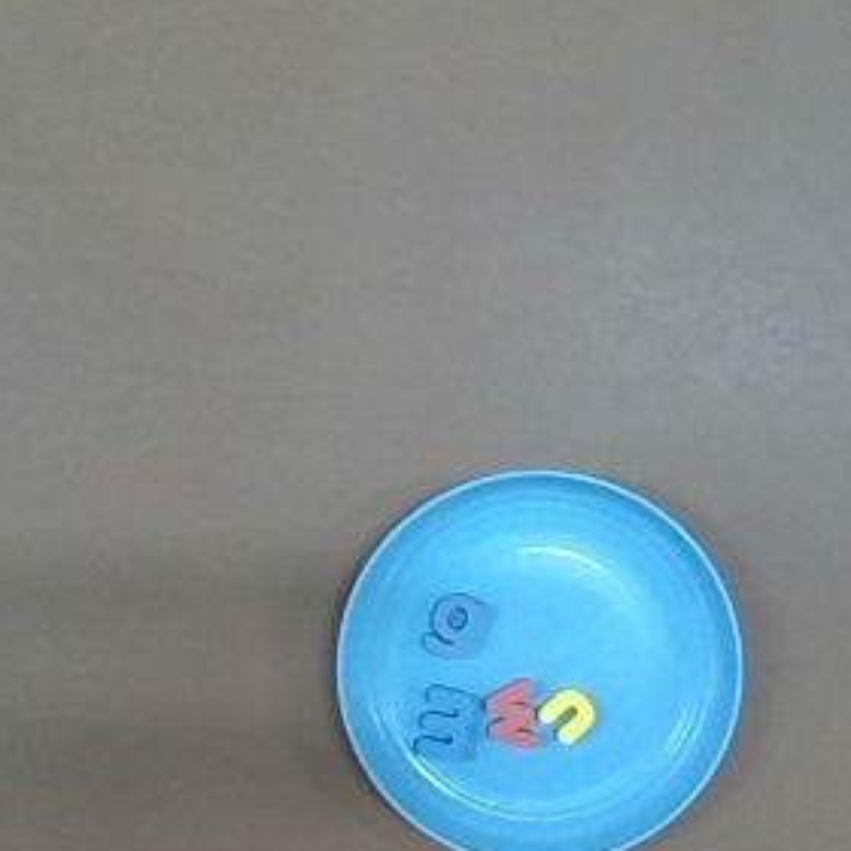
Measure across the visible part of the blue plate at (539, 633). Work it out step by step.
Physical span ≈ 19.5 cm
Opposite edges: (338, 670), (740, 670)
Apparent span = 740 − 338 = 402 px
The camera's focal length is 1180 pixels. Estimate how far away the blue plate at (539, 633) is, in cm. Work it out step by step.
Distance from the camera = focal length × physical span / apparent span = 1180 × 19.5 / 402 = 57.2 cm
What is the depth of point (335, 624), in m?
0.595
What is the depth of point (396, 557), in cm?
57.5
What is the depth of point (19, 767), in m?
0.613
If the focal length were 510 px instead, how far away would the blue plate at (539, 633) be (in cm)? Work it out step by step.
Distance from the camera = focal length × physical span / apparent span = 510 × 19.5 / 402 = 24.7 cm
